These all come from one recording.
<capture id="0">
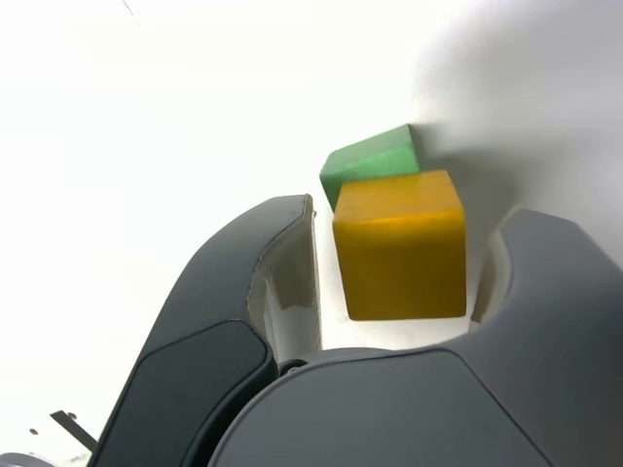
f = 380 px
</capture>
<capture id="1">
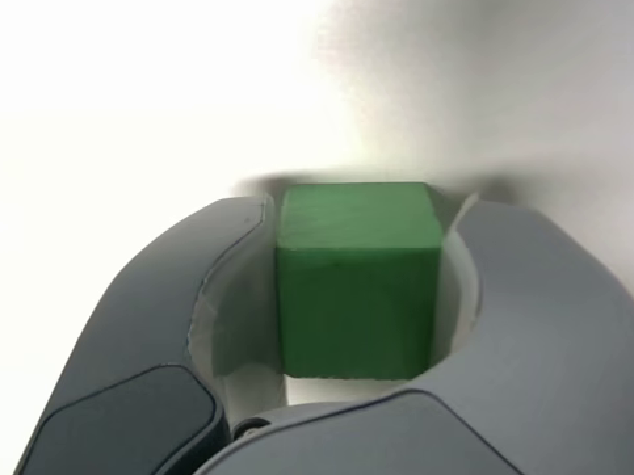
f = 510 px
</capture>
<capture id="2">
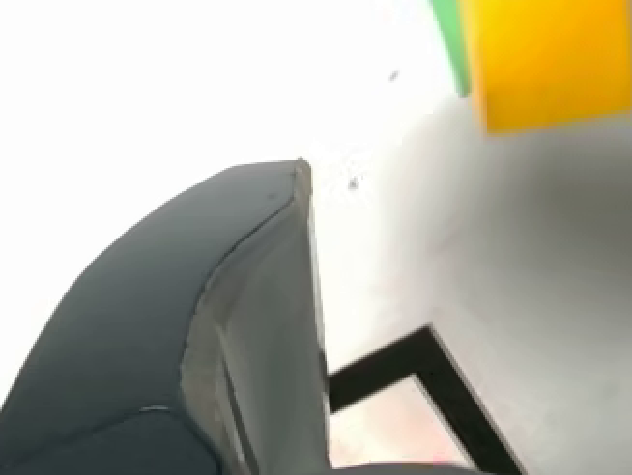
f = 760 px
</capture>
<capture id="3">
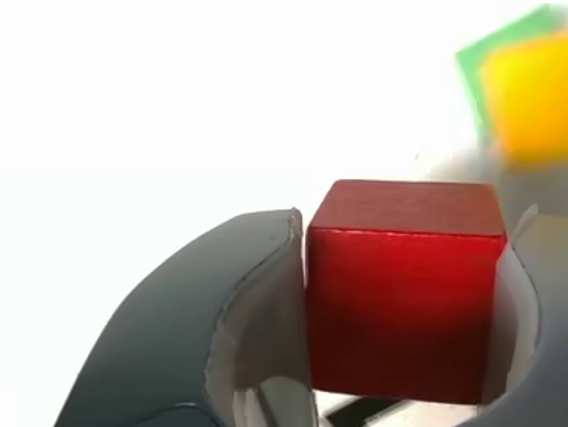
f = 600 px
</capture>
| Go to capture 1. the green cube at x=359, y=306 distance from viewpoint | 11.8cm. |
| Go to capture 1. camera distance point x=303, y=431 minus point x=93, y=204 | -9.8cm. |
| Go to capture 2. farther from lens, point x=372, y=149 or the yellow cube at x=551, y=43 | Point x=372, y=149. |
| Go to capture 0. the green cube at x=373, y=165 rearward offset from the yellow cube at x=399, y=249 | 3.5cm. |
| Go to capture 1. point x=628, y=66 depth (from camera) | 13.4cm. |
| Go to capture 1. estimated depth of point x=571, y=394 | 6.3cm. |
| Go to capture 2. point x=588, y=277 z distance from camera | 30.1cm. |
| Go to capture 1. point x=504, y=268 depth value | 8.4cm. |
